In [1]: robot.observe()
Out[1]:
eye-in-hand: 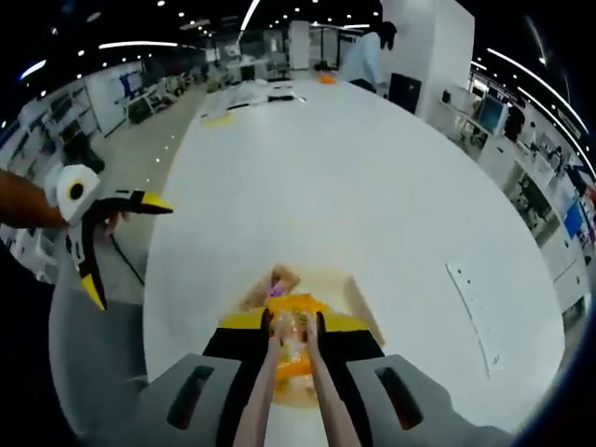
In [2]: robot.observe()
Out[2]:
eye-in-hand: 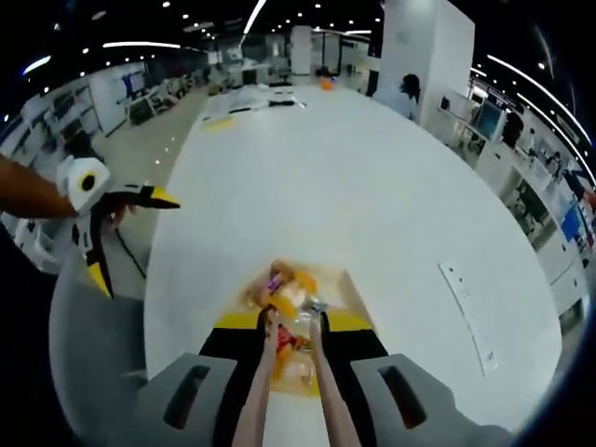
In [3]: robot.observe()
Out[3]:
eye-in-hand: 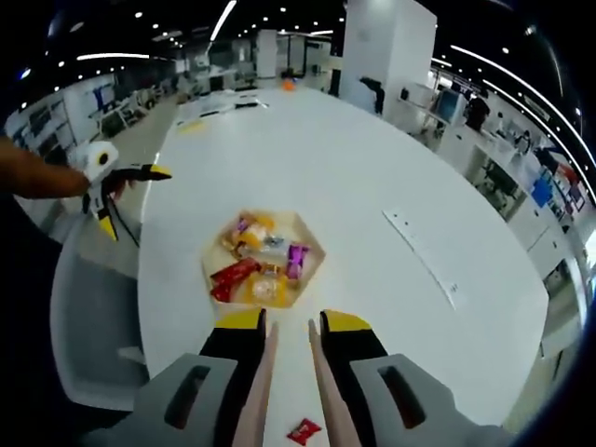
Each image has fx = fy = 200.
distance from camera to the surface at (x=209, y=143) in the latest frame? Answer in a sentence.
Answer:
The camera is separated from the surface at (x=209, y=143) in the latest frame by 67.6 cm.
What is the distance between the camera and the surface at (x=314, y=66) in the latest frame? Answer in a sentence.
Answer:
The surface at (x=314, y=66) in the latest frame is at a depth of 423.3 cm.
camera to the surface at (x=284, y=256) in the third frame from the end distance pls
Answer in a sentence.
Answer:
The surface at (x=284, y=256) in the third frame from the end lies at roughly 33.3 cm from the camera.
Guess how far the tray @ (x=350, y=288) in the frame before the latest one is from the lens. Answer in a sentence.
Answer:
From where the picture was taken, the tray @ (x=350, y=288) in the frame before the latest one is about 27.8 cm away.
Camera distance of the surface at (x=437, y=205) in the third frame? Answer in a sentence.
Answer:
Along the camera's viewing axis, the surface at (x=437, y=205) in the third frame is 49.0 cm out.
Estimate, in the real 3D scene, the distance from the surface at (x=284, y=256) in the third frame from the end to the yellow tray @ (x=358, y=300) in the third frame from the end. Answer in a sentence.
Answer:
The straight-line distance between the surface at (x=284, y=256) in the third frame from the end and the yellow tray @ (x=358, y=300) in the third frame from the end is 14.2 cm.
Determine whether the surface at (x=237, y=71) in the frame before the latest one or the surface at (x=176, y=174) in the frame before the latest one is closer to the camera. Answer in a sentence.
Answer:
Depth-wise, of the surface at (x=237, y=71) in the frame before the latest one and the surface at (x=176, y=174) in the frame before the latest one, the nearer is the surface at (x=176, y=174) in the frame before the latest one.
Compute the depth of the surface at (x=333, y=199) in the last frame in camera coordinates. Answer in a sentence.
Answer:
Looking through the camera, the surface at (x=333, y=199) in the last frame is about 47.8 cm away.
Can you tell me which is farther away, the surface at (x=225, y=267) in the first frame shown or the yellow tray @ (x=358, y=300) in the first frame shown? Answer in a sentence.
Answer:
Comparing the yellow tray @ (x=358, y=300) in the first frame shown and the surface at (x=225, y=267) in the first frame shown, the more distant object is the surface at (x=225, y=267) in the first frame shown.
